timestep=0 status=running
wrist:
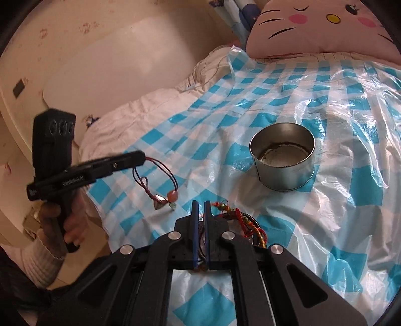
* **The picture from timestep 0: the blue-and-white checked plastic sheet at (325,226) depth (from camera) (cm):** 12.3
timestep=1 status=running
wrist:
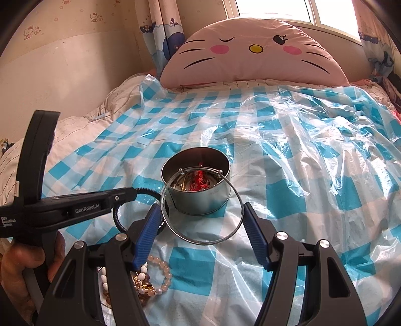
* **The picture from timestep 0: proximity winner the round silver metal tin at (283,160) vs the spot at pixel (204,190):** round silver metal tin at (283,160)
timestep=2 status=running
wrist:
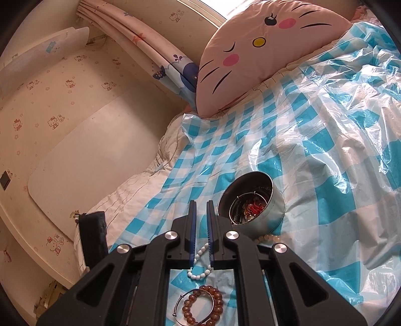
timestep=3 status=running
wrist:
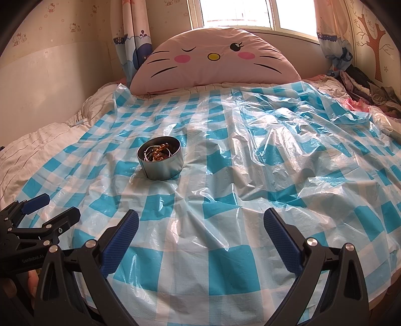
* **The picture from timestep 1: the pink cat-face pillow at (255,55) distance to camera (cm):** 59.8
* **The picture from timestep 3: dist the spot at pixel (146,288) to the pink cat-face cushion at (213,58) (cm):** 101.6
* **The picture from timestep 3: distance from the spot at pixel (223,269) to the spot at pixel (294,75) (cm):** 104.6
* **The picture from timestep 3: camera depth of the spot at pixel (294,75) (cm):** 70.1
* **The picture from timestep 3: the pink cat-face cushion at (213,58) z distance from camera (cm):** 74.8
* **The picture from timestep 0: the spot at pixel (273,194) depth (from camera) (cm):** 19.5
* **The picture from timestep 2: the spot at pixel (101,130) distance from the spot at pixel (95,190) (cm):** 38.8
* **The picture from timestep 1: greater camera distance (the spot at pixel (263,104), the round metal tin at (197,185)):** spot at pixel (263,104)
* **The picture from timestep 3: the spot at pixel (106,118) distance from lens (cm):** 61.0
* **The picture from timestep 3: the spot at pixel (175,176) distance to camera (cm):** 31.4
